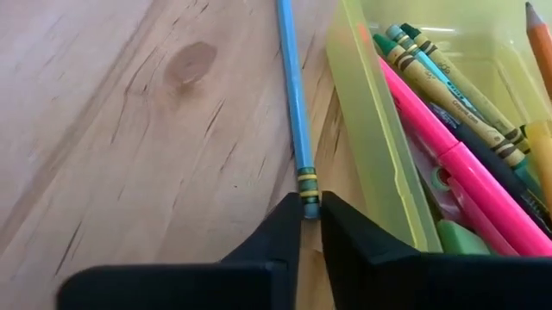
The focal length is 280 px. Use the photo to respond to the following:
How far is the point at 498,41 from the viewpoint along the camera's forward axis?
0.167 m

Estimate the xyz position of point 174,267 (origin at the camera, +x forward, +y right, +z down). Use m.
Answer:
(0.036, -0.014, 0.014)

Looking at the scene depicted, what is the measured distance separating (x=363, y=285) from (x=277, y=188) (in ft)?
0.203

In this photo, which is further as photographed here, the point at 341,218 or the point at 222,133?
the point at 222,133

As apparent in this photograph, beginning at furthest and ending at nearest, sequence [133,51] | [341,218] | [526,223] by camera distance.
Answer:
1. [133,51]
2. [526,223]
3. [341,218]

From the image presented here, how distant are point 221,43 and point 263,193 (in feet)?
0.245

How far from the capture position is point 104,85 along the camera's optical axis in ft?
0.383

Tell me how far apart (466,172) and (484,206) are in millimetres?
14

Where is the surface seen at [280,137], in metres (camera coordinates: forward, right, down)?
(0.125, 0.000, -0.009)

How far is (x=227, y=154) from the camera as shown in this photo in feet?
0.386

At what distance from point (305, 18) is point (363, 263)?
0.132 m

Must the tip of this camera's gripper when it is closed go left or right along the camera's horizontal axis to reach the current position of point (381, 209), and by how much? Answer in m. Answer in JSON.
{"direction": "right", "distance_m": 0.027}

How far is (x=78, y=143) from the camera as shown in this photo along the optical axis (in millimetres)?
108

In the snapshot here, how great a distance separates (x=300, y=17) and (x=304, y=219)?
0.106m

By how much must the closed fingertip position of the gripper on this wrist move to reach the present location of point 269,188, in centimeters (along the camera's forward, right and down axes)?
(0.8, -1.5, -0.6)

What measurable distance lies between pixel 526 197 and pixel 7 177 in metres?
0.203

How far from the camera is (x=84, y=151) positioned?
10.8cm

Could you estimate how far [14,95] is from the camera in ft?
0.354

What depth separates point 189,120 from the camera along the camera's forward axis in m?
0.119

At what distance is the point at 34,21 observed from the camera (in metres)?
0.119

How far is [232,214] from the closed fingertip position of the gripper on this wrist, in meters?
0.030

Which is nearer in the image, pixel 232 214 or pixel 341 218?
pixel 341 218

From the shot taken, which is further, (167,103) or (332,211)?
(167,103)

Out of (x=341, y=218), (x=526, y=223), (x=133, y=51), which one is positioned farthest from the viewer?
(x=133, y=51)

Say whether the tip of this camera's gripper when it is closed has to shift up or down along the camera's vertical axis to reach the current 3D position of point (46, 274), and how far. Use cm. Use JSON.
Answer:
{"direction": "down", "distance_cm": 2.1}

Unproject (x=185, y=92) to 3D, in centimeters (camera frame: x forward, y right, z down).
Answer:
(12.3, -4.2, -2.8)

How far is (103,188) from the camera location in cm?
10.6
